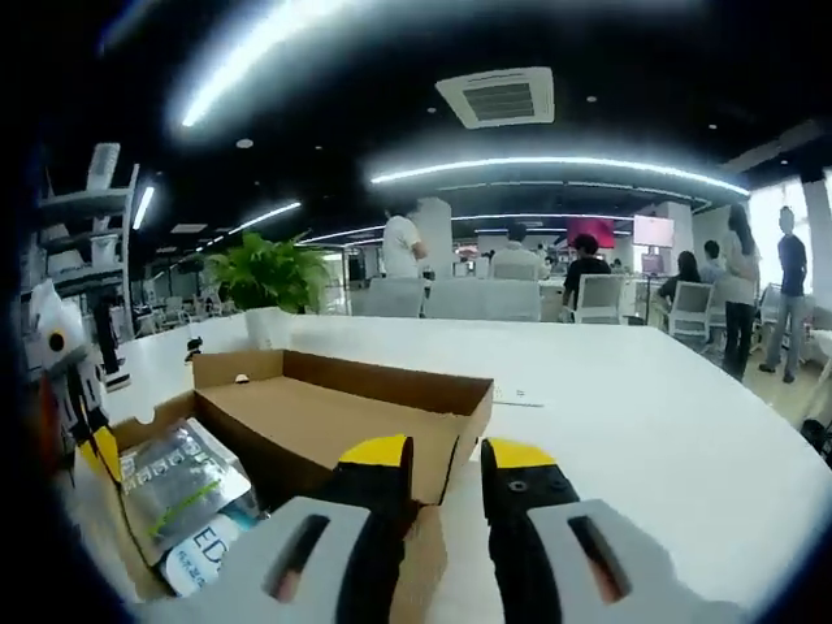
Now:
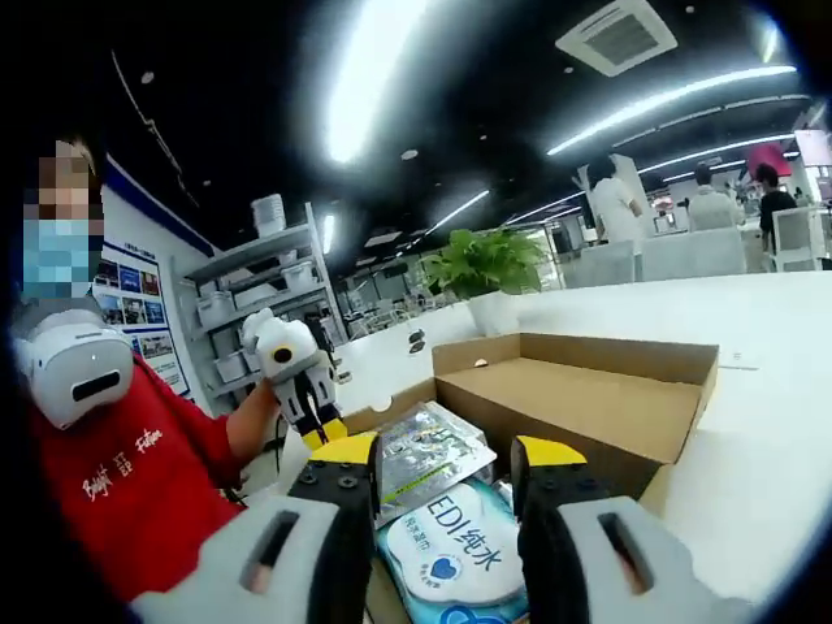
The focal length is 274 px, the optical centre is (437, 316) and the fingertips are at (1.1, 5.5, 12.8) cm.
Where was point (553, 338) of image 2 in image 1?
[319, 359]
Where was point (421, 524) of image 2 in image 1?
[192, 558]
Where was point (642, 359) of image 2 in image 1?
[413, 388]
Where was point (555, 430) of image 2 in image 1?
[305, 459]
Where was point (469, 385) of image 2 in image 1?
[224, 403]
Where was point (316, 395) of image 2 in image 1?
[85, 396]
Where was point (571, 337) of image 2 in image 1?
[340, 360]
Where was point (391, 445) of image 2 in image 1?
[155, 465]
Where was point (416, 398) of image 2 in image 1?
[177, 413]
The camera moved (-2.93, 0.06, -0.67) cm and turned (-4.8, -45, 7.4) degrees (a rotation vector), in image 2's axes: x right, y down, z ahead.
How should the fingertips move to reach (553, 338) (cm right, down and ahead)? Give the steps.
Same point in image 1: (319, 359)
Lens distortion: small
Without the rotation = (319, 359) rotated by (4.8, 45, -7.4) degrees = (551, 334)
Shift in y = 334 − 338 = -4 px, too small to triangulate
Depth by eye ≈ 35.1 cm
Right of the camera ≈ 15.8 cm
Down from the camera ≈ 3.1 cm
Offset = (right, down, depth) − fingertips = (15.8, 3.1, 35.1) − (1.1, 5.5, 12.8) = (14.7, -2.4, 22.3) cm
Is that point where the fingertips would close? no
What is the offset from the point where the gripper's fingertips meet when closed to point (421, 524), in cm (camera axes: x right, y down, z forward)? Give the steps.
Same point in image 1: (192, 558)
Lens distortion: too large to triangulate
Depth by eye ≈ 13.8 cm
Right of the camera ≈ -1.0 cm
Down from the camera ≈ 13.4 cm
Offset = (right, down, depth) − fingertips = (-1.0, 13.4, 13.8) − (1.1, 5.5, 12.8) = (-2.1, 7.9, 1.0) cm
Is that point where the fingertips would close? no
